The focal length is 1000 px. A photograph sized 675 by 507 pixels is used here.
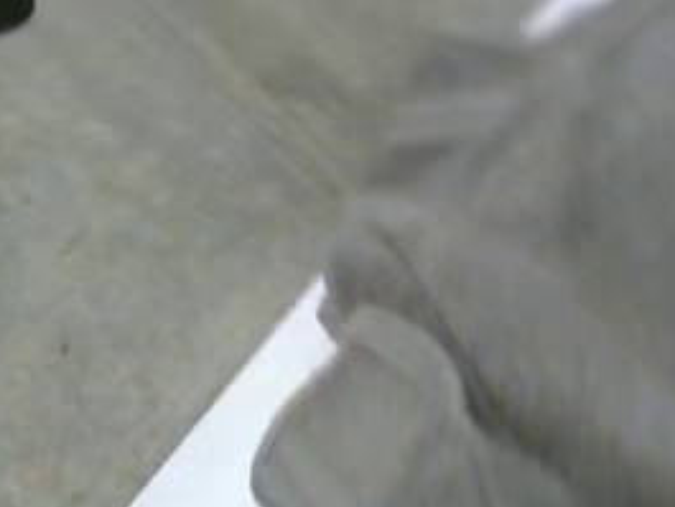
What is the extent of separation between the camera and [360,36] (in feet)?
2.362

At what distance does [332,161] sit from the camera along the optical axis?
0.714 metres

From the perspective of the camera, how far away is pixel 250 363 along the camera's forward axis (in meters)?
0.687

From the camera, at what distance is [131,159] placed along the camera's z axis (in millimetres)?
661

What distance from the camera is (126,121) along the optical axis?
2.161 ft

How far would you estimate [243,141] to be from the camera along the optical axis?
0.689 metres

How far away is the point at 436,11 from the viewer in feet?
2.437

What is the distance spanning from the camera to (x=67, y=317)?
649 millimetres

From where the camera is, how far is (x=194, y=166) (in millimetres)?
678
